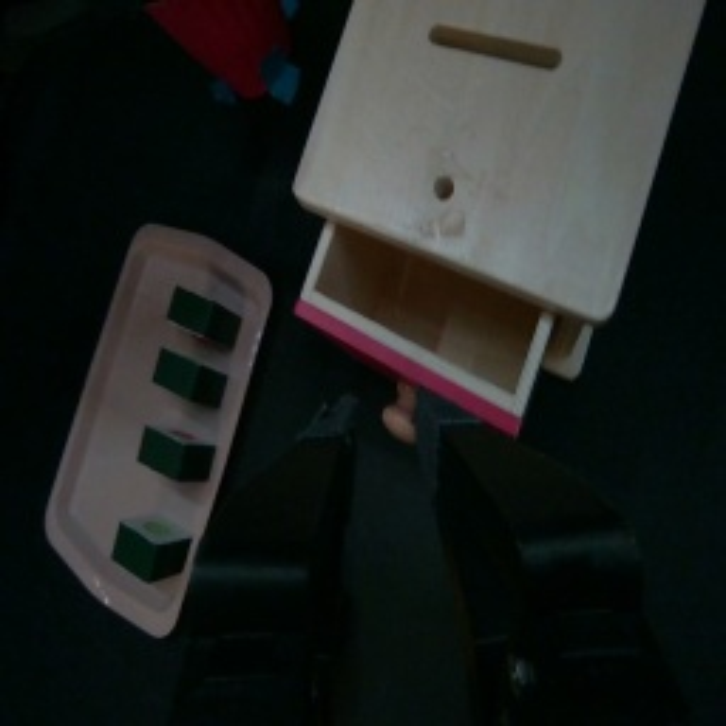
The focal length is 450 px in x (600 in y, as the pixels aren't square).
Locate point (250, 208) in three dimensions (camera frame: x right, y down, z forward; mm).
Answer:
(-89, -93, 353)

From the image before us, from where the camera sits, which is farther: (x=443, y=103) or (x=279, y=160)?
(x=279, y=160)

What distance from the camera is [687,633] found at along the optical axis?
23.3 cm

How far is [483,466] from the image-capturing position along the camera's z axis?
9.5 cm

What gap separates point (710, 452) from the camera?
23.9cm

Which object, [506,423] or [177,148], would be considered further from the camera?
[177,148]

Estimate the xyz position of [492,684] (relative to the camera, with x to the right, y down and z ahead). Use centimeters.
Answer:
(2.9, 5.4, 9.8)

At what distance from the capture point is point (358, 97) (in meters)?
0.217

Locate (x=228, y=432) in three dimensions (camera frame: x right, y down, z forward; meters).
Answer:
(-0.099, 0.038, 0.327)

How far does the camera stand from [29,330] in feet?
1.391

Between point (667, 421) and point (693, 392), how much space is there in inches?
0.69

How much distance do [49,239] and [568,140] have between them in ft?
1.521

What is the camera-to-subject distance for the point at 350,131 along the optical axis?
216 millimetres

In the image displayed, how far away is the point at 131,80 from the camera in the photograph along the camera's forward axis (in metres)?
0.420

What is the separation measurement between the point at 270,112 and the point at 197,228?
0.306 feet

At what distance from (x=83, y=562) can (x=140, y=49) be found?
351 millimetres

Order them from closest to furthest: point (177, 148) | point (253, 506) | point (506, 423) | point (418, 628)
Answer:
point (253, 506) < point (506, 423) < point (418, 628) < point (177, 148)

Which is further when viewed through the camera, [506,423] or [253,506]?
[506,423]

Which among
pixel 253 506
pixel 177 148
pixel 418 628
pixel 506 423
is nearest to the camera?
pixel 253 506

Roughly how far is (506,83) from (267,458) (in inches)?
9.23

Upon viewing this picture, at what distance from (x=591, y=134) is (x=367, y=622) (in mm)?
241

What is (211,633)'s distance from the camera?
7.0 cm

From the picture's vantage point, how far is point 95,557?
34.7 centimetres
